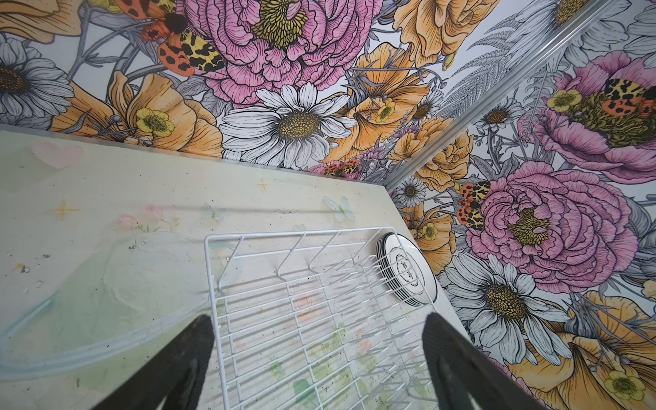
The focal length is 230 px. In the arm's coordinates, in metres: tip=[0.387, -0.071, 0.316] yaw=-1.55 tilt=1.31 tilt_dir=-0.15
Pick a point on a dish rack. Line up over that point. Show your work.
Dish rack: at (317, 335)
Where the gripper would land: below the picture
Gap right in the picture: about 0.202 m
Gap up in the picture: about 0.107 m
Picture right, in the arm's axes = (cos(yaw), sin(yaw)) = (cos(-1.55), sin(-1.55)) = (0.021, -1.000)
Picture up, in the arm's axes = (-sin(yaw), cos(yaw)) = (1.000, 0.021)
Move = gap right * picture right + gap up * picture up = 0.202 * (0.021, -1.000) + 0.107 * (1.000, 0.021) = (0.111, -0.200) m
Target = tip + move = (0.387, -0.071) + (0.111, -0.200) = (0.498, -0.271) m
Length of the move = sqrt(0.111^2 + (-0.200)^2) = 0.229 m
Lined up before moving (within 0.02 m)? 0.229 >= 0.02, so no
